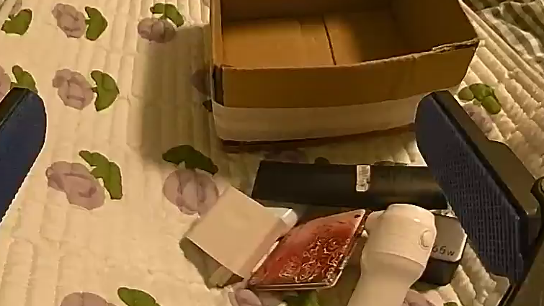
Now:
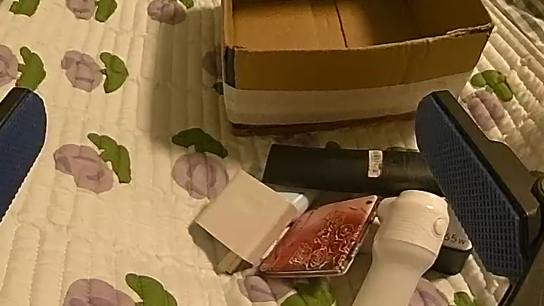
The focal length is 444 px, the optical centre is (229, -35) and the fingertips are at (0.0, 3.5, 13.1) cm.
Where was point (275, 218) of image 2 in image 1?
[265, 232]
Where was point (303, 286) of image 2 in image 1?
[293, 299]
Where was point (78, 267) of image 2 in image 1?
[71, 281]
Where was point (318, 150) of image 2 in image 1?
[307, 166]
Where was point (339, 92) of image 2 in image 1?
[325, 108]
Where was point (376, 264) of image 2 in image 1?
[365, 277]
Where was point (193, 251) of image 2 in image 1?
[184, 265]
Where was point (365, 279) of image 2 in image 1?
[354, 291]
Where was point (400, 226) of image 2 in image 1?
[388, 239]
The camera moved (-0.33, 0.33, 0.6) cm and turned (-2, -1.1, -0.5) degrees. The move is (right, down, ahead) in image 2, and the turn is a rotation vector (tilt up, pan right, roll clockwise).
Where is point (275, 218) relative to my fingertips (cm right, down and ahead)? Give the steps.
In image 1: (265, 232)
Lens distortion: too large to triangulate
Depth ≈ 25.7 cm
Right of the camera ≈ 3.0 cm
Down from the camera ≈ 16.6 cm
Offset = (right, down, depth) − fingertips = (3.0, 16.6, 25.7) − (0.0, 3.5, 13.1) = (3.0, 13.1, 12.6) cm
Between the fingers? no
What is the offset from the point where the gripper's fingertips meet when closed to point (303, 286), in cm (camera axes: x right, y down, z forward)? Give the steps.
In image 1: (293, 299)
Lens distortion: too large to triangulate
Depth ≈ 22.3 cm
Right of the camera ≈ 4.7 cm
Down from the camera ≈ 20.3 cm
Offset = (right, down, depth) − fingertips = (4.7, 20.3, 22.3) − (0.0, 3.5, 13.1) = (4.7, 16.8, 9.2) cm
Between the fingers? no
